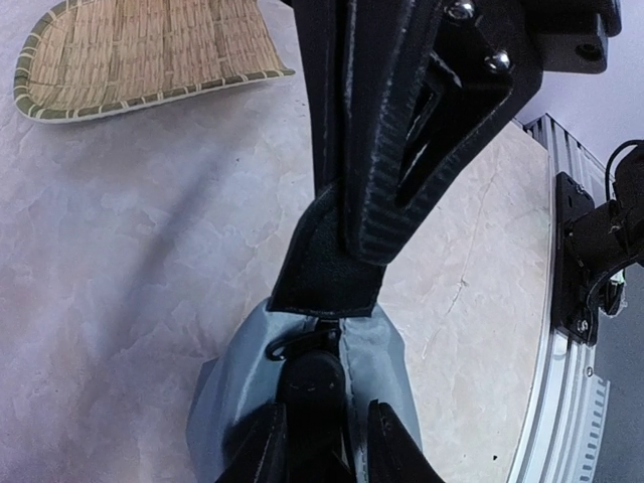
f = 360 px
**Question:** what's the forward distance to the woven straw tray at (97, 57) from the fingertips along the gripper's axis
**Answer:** Approx. 20.6 cm

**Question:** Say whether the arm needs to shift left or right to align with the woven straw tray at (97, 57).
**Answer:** Left

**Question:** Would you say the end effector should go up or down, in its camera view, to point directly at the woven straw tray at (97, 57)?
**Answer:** Up

